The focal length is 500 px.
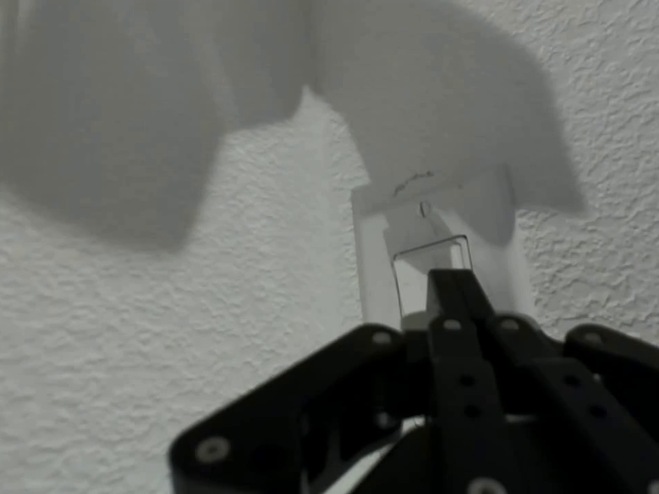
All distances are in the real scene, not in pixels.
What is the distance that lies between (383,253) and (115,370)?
0.11 meters

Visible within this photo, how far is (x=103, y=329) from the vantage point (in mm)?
154

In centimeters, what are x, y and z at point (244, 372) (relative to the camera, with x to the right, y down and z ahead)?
(-3.1, 4.6, 18.6)

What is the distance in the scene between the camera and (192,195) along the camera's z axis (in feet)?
0.62

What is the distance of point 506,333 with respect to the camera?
12.1cm

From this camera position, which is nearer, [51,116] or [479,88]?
[51,116]

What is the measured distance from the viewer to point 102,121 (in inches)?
6.64

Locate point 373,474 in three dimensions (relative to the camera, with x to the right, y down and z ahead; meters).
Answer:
(0.007, 0.038, 0.083)

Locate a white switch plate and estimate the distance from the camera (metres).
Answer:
(372,267), 0.217 metres

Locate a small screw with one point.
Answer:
(424, 209)

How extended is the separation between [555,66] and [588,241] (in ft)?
0.22

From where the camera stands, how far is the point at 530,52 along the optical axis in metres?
0.19

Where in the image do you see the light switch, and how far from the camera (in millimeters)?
(413,281), 199 millimeters

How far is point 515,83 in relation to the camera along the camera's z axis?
18.9cm

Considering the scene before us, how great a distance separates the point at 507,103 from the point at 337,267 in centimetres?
10.1

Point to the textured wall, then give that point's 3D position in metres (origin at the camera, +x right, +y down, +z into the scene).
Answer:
(175, 330), at (-0.051, 0.028, 0.171)

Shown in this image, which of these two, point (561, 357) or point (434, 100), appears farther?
point (434, 100)

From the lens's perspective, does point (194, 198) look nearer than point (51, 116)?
No

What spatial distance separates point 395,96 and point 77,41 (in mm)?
127

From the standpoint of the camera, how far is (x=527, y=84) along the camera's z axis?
0.19 m

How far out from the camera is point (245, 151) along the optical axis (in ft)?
0.70
